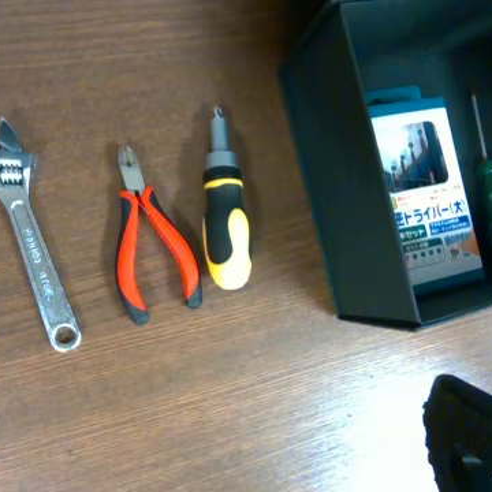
Q1. Nudge the yellow screwdriver at (224, 224) a little rightward in the picture: are the silver wrench at (3, 168) and the yellow screwdriver at (224, 224) then closer together or further apart?
1. closer together 2. further apart
A1. 2. further apart

Q2. Tap the silver wrench at (3, 168) on its side nearest the yellow screwdriver at (224, 224). Does it scoot right or left as the camera sees it?
1. right 2. left
A2. 2. left

